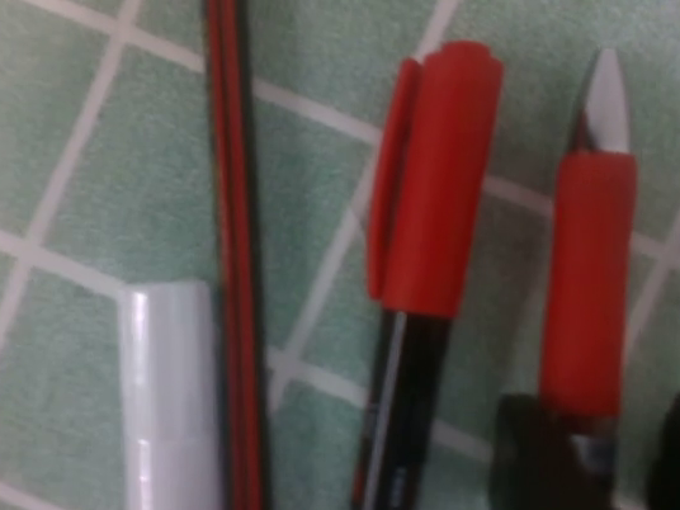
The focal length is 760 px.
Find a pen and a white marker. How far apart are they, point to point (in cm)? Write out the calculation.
Pen: pixel (585, 260), depth ≈ 11.3 cm
White marker: pixel (170, 431), depth ≈ 12.3 cm
Offset in the image plane ≈ 6.8 cm
Depth offset = 12.3 - 11.3 = 1.0 cm
Straight-line distance = sqrt(offset in the image plane^2 + depth offset^2) = sqrt(6.8^2 + 1.0^2) = 6.9 cm
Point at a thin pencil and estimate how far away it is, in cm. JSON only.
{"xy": [234, 253], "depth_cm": 13.0}
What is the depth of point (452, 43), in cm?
11.8
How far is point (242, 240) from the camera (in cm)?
12.9
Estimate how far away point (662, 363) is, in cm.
12.8
